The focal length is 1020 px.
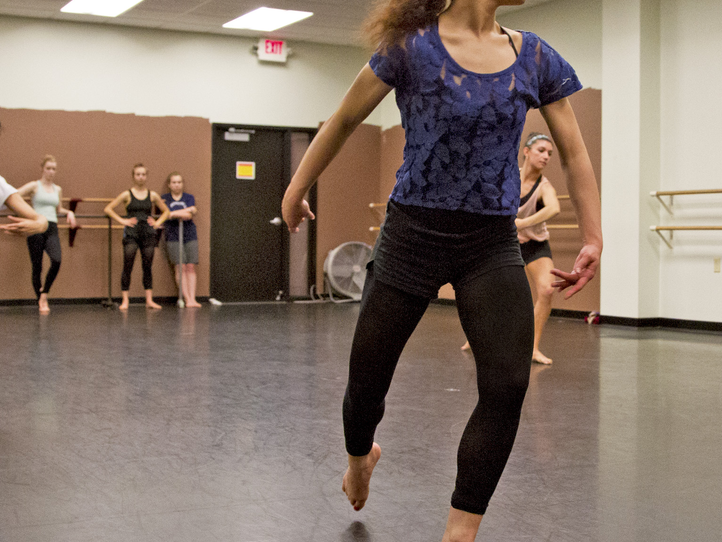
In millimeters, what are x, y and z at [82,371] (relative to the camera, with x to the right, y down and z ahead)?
(-1515, 549, 5724)

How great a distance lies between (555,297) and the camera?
31.7ft

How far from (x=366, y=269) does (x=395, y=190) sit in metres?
0.22

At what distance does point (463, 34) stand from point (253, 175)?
35.8ft

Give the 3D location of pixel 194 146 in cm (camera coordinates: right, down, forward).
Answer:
(-199, -149, 1240)

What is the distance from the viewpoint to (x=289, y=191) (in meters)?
2.28

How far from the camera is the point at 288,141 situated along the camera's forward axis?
13.1m

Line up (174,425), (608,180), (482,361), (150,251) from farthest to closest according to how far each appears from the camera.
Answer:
(150,251)
(608,180)
(174,425)
(482,361)

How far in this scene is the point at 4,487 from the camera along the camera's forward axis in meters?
3.06

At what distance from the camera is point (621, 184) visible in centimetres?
922

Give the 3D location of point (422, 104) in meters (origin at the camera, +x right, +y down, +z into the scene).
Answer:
(0.13, -0.34, 2.08)

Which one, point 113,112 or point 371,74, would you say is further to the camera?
point 113,112

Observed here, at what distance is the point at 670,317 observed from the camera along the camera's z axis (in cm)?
909

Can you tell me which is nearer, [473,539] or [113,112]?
[473,539]

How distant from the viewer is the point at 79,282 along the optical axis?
39.1 ft

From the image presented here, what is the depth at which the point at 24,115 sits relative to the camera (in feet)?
38.2

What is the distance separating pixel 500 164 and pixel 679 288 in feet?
24.2

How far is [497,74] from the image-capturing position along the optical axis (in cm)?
209

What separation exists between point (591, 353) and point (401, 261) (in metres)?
4.79

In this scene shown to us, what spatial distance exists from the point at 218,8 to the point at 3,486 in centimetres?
867

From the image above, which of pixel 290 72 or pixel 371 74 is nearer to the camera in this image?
pixel 371 74

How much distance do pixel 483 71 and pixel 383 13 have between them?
250 millimetres

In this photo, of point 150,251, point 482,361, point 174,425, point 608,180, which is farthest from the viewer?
point 150,251
